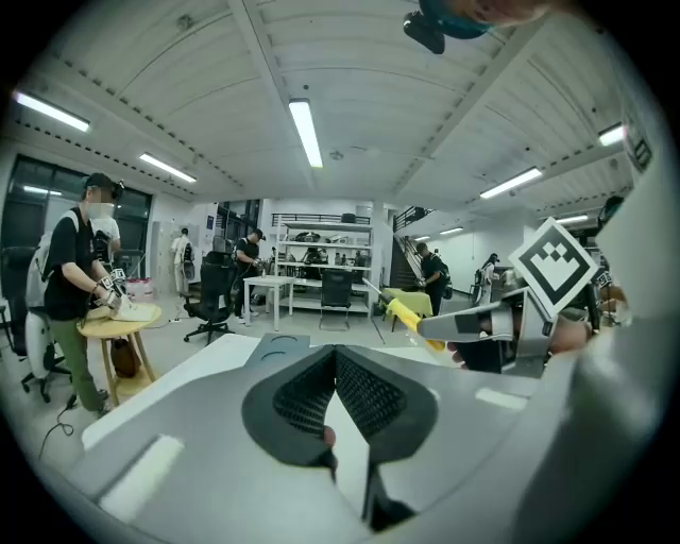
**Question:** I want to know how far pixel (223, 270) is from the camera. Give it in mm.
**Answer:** 1600 millimetres.

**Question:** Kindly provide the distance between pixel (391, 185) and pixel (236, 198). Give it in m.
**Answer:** 3.953 metres.

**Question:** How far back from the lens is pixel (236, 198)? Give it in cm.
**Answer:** 371.9 centimetres.

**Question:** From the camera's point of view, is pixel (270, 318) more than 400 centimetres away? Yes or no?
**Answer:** No.

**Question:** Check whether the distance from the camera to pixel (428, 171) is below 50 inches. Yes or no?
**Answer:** No.

